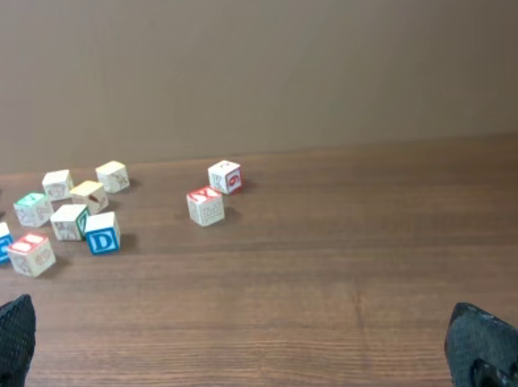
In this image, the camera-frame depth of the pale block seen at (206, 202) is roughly 18 in.
